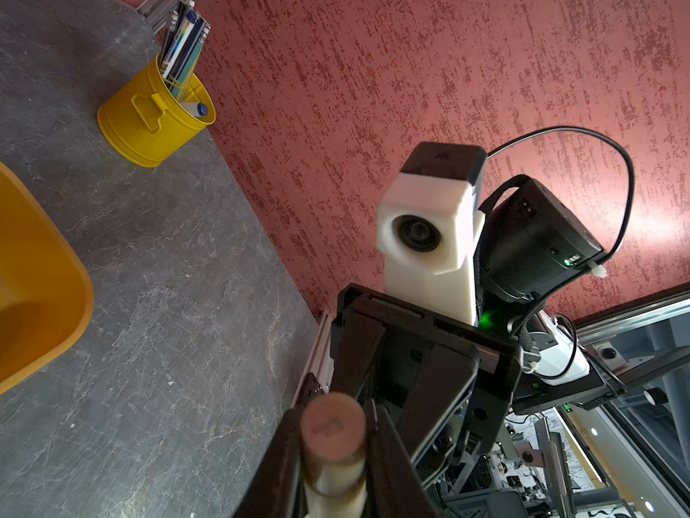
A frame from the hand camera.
Q1. Tell me how far into the scene the spot at pixel (93, 283) sits, measured from the camera. Answer in mm. A rough figure will do. Tell me briefly.
A1. Looks like 292 millimetres.

Q2. For this image, determine the depth of the spot at pixel (217, 331). Answer in mm. A rough figure will do. Answer in a sentence.
A2. Its depth is about 422 millimetres.

Q3. What's the depth to the spot at pixel (35, 446)? Answer in mm. A rough figure will do. Tell me briefly.
A3. Looks like 212 millimetres.

Q4. Distance between the spot at pixel (386, 91) and the spot at pixel (227, 179) please
Answer in mm. A rough figure will do. Tell me briefly.
A4. approx 375 millimetres

Q5. Where along the depth axis is the spot at pixel (386, 91), counting from the camera? Answer in mm. A rough figure will do. Answer in a sentence.
A5. Its depth is about 609 millimetres.

Q6. What distance is the spot at pixel (227, 179) from the camera at? Answer in mm. A rough figure will do. Tell me briefly.
A6. About 603 millimetres from the camera.

Q7. How far away does the spot at pixel (588, 126) sit from the point where this was shot? Answer in mm. A rough figure will do. Answer in a sentence.
A7. Its depth is about 592 millimetres.

Q8. Along the viewing direction, how far away is the spot at pixel (676, 125)? Answer in mm. A rough figure will do. Tell me briefly.
A8. Estimated at 574 millimetres.

